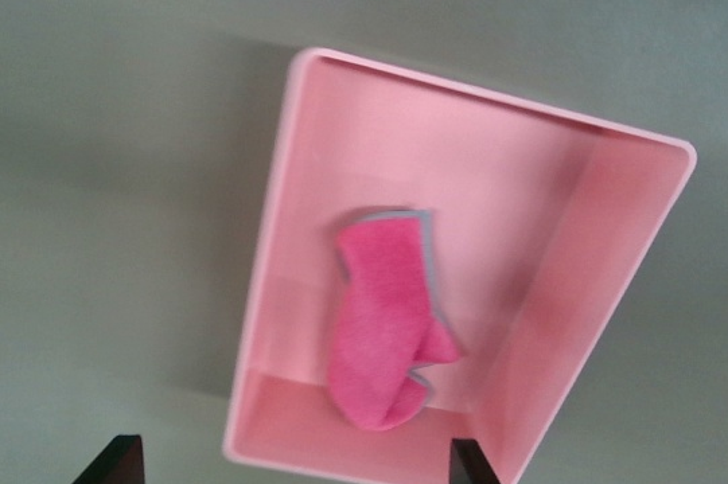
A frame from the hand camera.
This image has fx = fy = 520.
From the hand's current position, the pink bin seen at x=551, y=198 is to the right.
The tool-frame vertical offset from the gripper line to the pink bin comes out to 8 cm up.
